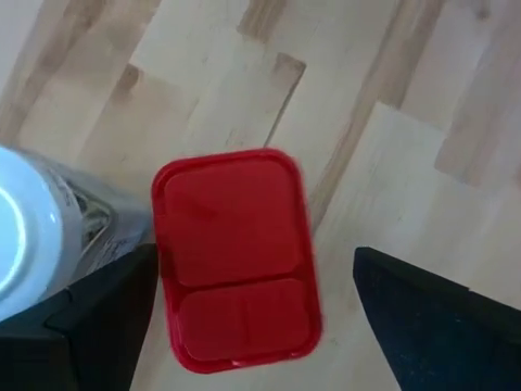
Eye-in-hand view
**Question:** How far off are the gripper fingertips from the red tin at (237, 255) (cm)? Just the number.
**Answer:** 0.8

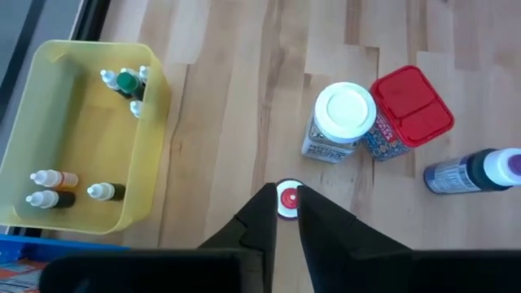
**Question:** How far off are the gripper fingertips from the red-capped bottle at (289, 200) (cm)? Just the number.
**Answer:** 7.9

